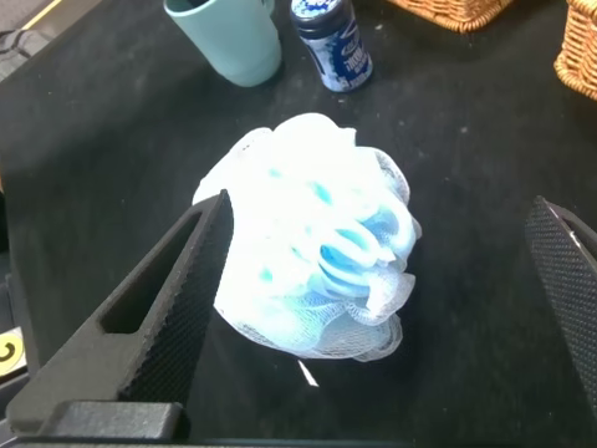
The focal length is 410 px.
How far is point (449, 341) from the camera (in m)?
0.246
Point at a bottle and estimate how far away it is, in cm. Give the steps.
Position in the image: (331, 55)
Edge pixels: (309, 50), (358, 32)
Span in pixels = √((358 − 309)² + (50 − 32)²) = 52 px
Real span ≈ 4.3 cm
Depth = focal length × real span ÷ span in pixels = 410 × 4.3 ÷ 52 = 33.9 cm
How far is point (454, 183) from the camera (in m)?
0.291
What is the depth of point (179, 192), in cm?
38.4
